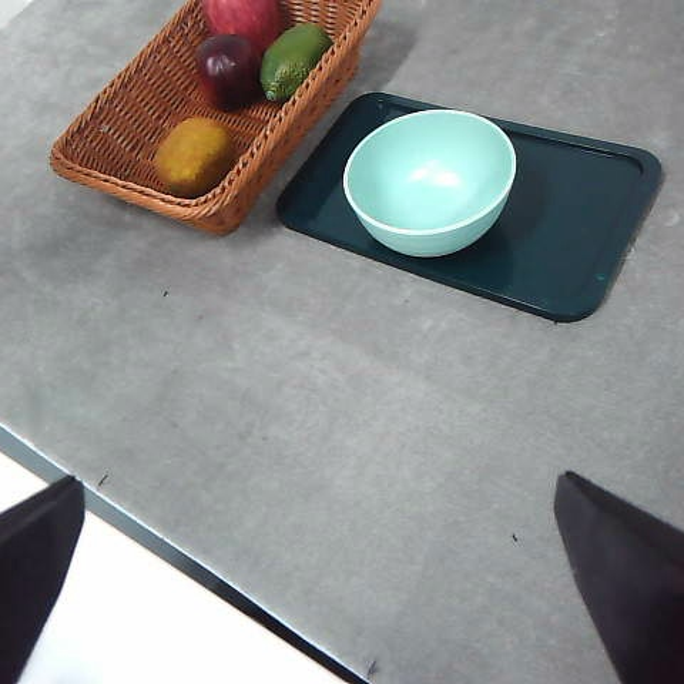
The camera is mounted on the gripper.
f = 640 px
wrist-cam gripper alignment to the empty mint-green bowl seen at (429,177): Right by 0.087 m, up by 0.009 m.
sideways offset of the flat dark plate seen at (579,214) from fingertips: Right by 0.190 m.
